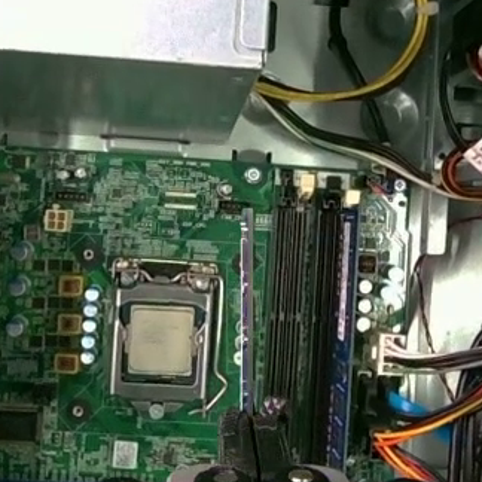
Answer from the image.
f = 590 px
Input: Does the CPU socket fit in 10 centimeters of space side to side? Yes or no?
Output: yes
Input: In this picture, how far from the camera is the motherboard near column 125, row 298? Tell me briefly.
Output: Its depth is about 28.0 centimeters.
Input: How long is the CPU socket? Tell me briefly.
Output: About 6.9 centimeters, I think.
